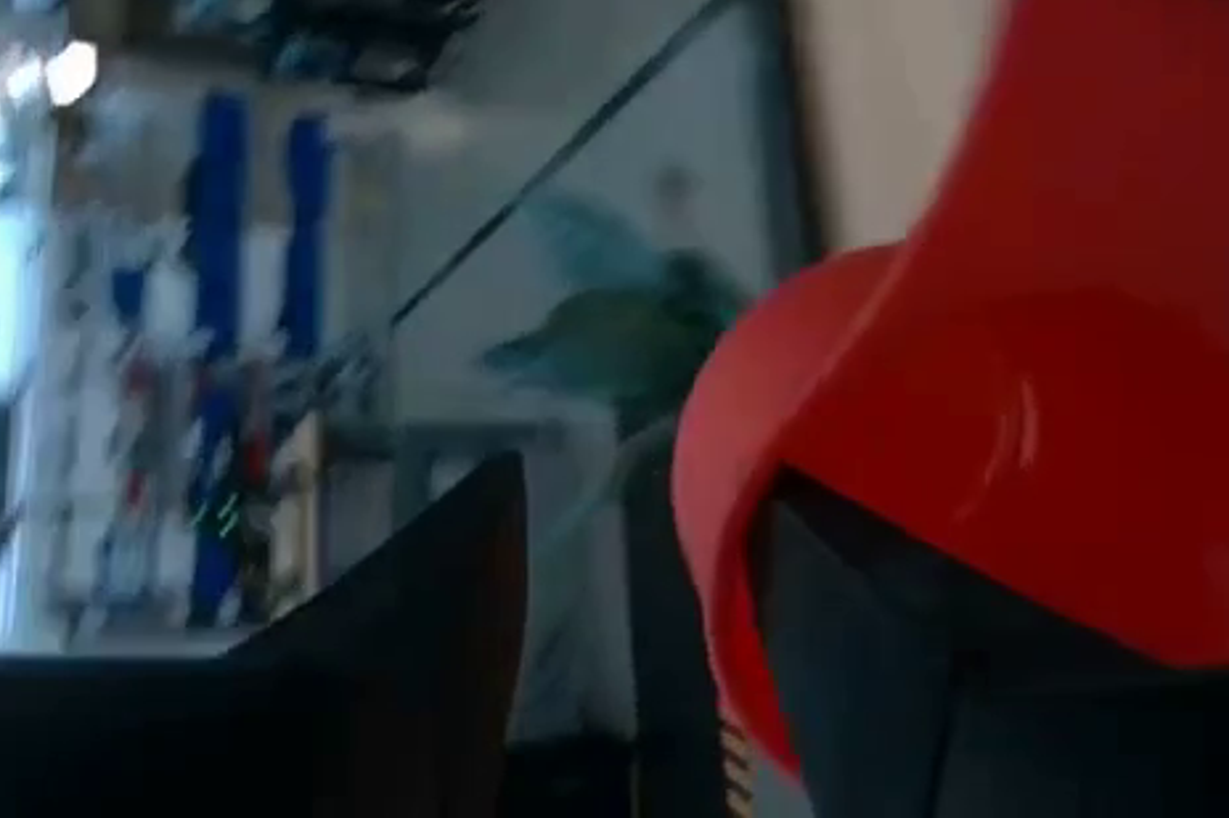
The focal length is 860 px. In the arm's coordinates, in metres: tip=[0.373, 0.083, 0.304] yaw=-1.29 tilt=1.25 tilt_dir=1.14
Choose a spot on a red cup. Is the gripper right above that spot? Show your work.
Red cup: at (1021, 475)
Where the gripper would land: (1049, 524)
Error right in the picture ≈ -0.002 m
Error up in the picture ≈ 0.008 m
Picture right, in the arm's axes = (cos(yaw), sin(yaw)) = (cos(-1.29), sin(-1.29)) = (0.277, -0.961)
Picture up, in the arm's axes = (-sin(yaw), cos(yaw)) = (0.961, 0.277)
Move = error right × picture right + error up × picture up = -0.002 × (0.277, -0.961) + 0.008 × (0.961, 0.277) = (0.007, 0.004) m
Goal = tip + move = (0.373, 0.083) + (0.007, 0.004) = (0.380, 0.087) m
Distance to move = √(0.007² + 0.004²) = 0.008 m
Lined up (within 0.02 m)? 0.008 < 0.02, so yes
